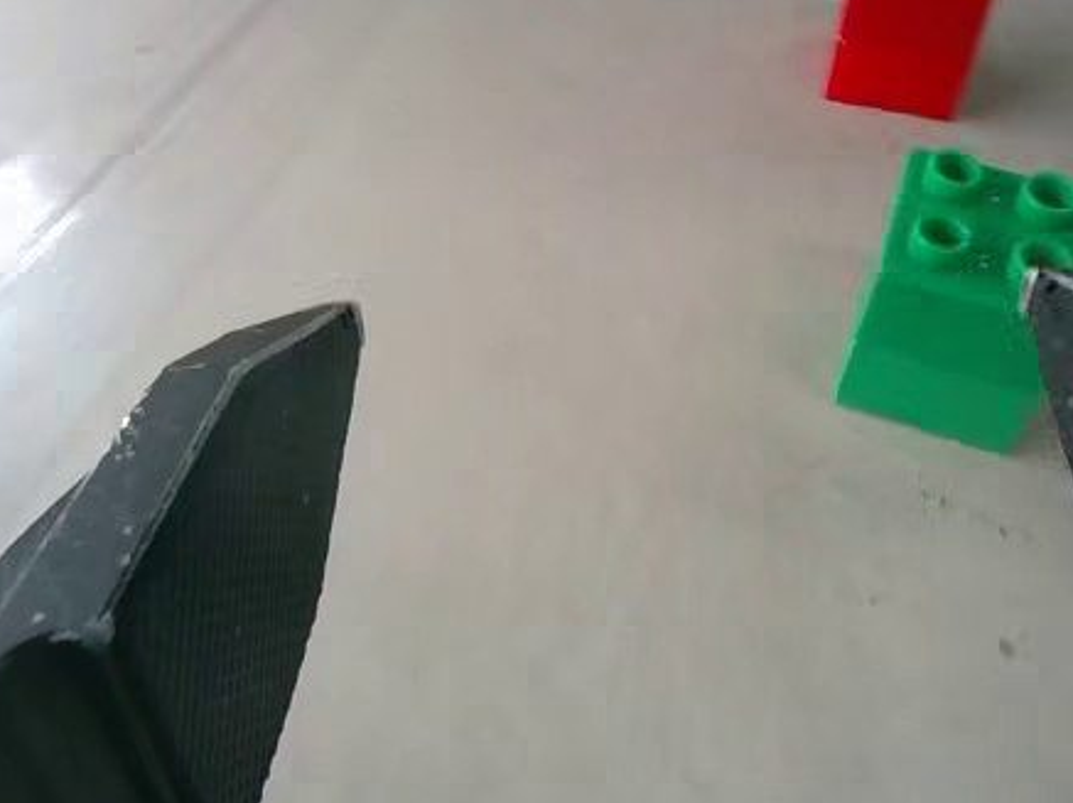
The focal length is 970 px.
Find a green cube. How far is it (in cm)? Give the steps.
Position in the image: (941, 359)
Edge pixels: (927, 431), (1008, 173)
Apparent size = √((1008 − 927)² + (431 − 173)²) = 270 px
Physical size ≈ 4.4 cm
Distance = focal length × physical size ÷ apparent size = 970 × 4.4 ÷ 270 = 15.8 cm
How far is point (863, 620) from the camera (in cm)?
13.7
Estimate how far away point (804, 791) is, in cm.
12.1
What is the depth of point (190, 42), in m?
0.224
